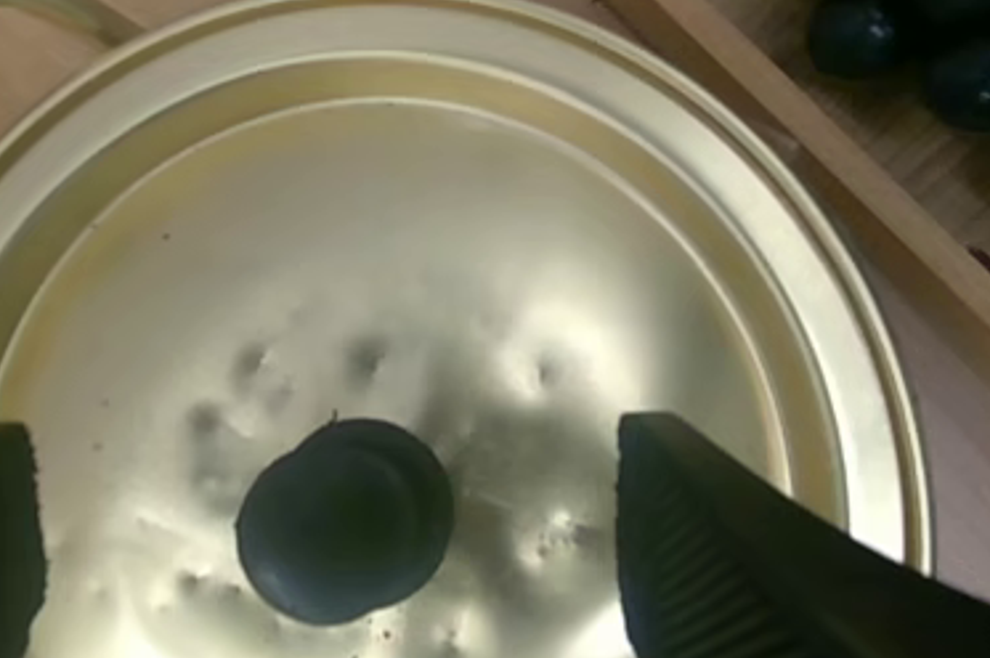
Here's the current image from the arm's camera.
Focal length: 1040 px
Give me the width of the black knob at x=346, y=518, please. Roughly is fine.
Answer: 0.03 m
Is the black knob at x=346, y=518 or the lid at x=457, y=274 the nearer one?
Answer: The black knob
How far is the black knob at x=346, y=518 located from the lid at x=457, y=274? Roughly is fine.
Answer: 0.05 m
